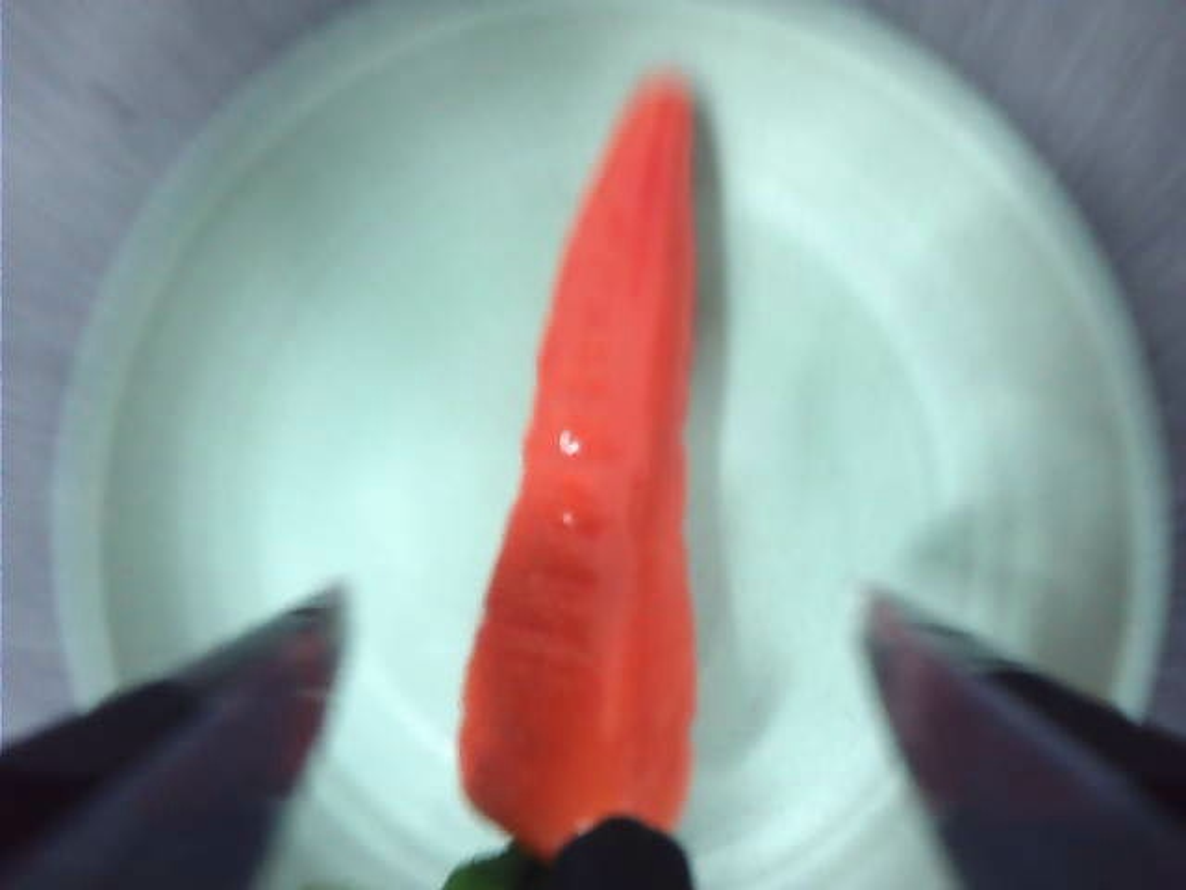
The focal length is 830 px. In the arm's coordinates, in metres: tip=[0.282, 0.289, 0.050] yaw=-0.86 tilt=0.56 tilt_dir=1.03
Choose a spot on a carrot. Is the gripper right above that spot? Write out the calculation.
Carrot: at (593, 521)
Where the gripper would land: (607, 603)
Gap right in the picture: about -0.002 m
Gap up in the picture: about 0.013 m
Picture right, in the arm's axes = (cos(yaw), sin(yaw)) = (cos(-0.86), sin(-0.86)) = (0.652, -0.758)
Picture up, in the arm's axes = (-sin(yaw), cos(yaw)) = (0.758, 0.652)
Move = gap right * picture right + gap up * picture up = -0.002 * (0.652, -0.758) + 0.013 * (0.758, 0.652) = (0.009, 0.010) m
Goal = tip + move = (0.282, 0.289) + (0.009, 0.010) = (0.291, 0.299) m
Length of the move = sqrt(0.009^2 + 0.010^2) = 0.013 m
Lined up (within 0.02 m)? 0.013 < 0.02, so yes
